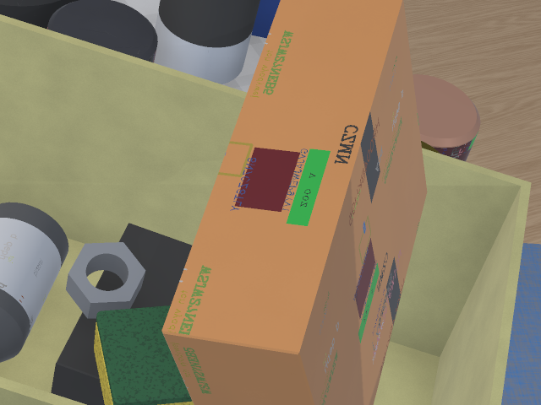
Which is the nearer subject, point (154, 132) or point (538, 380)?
point (154, 132)

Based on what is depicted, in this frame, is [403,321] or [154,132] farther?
[403,321]

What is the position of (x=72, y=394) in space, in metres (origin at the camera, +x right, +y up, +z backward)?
(-0.112, -0.109, -0.784)

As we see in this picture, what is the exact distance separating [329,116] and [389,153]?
61 millimetres

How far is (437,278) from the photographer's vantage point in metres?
0.893

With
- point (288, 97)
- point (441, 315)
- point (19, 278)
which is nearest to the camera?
point (288, 97)

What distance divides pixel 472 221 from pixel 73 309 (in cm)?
26.5

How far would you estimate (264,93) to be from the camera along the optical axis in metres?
0.656

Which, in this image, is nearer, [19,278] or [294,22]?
[294,22]

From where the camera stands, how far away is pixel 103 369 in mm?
748

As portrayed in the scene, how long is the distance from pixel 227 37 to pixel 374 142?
42.9cm

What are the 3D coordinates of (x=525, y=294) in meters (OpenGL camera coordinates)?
(0.185, -0.067, -1.006)

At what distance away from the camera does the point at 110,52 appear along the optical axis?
32.80 inches

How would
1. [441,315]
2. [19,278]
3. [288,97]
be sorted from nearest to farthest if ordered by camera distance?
[288,97], [19,278], [441,315]

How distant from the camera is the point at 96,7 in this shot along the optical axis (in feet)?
3.543

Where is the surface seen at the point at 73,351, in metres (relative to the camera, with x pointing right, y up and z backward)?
(-0.110, -0.084, -0.777)

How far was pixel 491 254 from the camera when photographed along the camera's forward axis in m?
0.857

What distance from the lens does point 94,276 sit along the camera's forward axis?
0.928 meters

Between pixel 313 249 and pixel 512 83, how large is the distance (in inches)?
72.05

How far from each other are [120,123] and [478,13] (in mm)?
1721

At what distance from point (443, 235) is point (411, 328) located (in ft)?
0.297

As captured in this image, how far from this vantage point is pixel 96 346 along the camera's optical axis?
0.767m

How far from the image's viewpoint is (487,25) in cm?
247.6
